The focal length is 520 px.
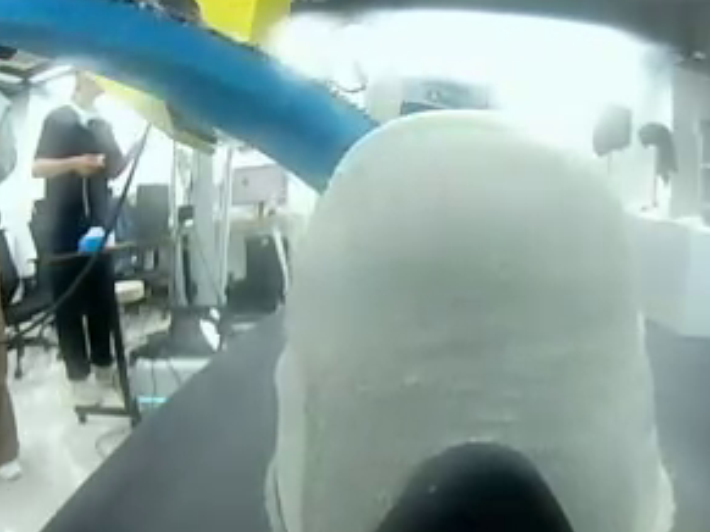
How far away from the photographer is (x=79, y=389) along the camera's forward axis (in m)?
2.356

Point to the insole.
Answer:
(120, 45)

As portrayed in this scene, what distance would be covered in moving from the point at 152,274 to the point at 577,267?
3333mm

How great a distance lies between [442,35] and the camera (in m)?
4.578

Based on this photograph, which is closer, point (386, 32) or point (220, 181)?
point (220, 181)

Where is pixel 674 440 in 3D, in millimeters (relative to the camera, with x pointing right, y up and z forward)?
(150, -79, 199)

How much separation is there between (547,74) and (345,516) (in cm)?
513.8

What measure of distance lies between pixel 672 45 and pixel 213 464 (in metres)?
5.759

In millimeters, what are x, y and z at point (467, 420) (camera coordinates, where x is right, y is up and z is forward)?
(17, -23, 73)

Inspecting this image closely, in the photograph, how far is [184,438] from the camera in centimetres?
24.0

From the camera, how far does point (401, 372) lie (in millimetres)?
77

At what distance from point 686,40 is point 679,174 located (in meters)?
1.556

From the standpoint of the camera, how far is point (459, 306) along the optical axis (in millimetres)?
78

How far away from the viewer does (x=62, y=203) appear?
2.003 metres

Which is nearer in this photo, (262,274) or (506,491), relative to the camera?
(506,491)

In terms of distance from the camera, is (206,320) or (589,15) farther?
(589,15)

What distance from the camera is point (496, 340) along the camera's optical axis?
7.6 centimetres

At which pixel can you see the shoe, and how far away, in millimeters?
(462,323), 77 millimeters

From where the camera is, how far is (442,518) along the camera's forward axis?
6.6 cm
